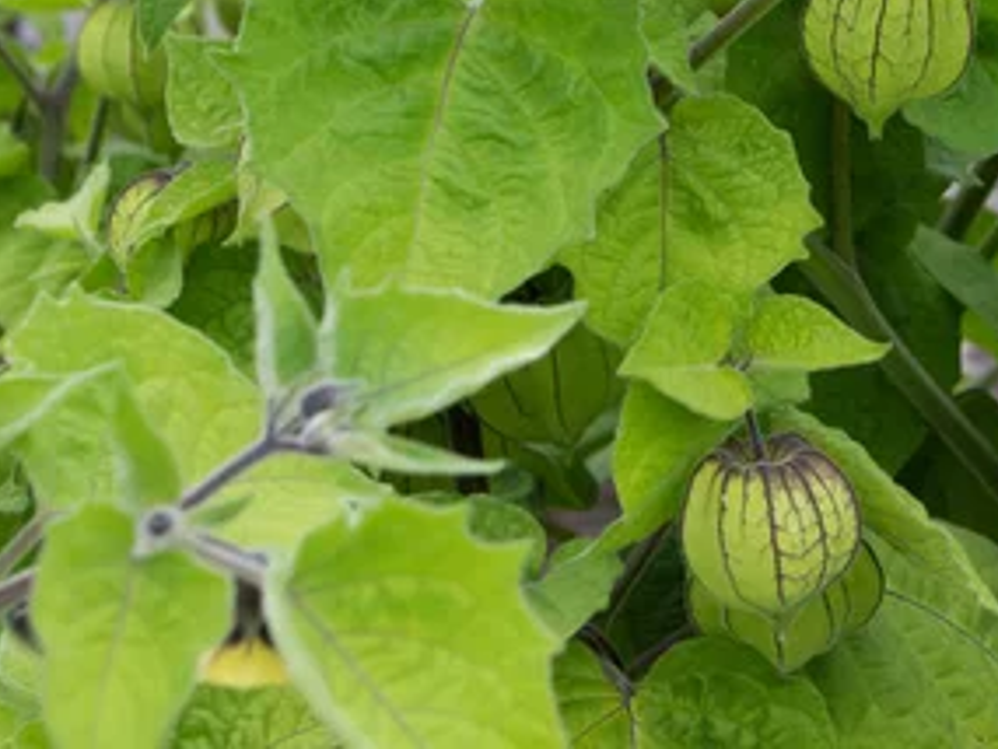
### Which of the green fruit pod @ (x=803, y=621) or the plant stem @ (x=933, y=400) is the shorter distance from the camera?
the green fruit pod

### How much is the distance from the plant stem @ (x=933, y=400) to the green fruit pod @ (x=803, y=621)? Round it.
approximately 11 centimetres

